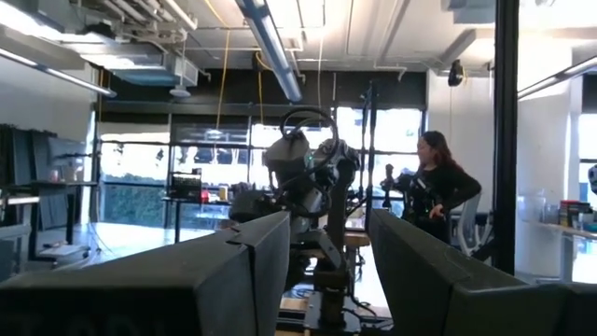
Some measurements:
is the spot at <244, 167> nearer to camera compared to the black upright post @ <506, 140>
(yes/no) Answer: no
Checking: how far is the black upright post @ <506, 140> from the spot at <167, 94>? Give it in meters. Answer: about 4.731 m
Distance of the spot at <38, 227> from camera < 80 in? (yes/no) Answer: no
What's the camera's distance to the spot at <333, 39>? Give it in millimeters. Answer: about 3720 mm
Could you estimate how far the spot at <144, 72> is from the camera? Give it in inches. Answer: about 165.1 in
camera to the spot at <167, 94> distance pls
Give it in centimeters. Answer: about 453.7 cm
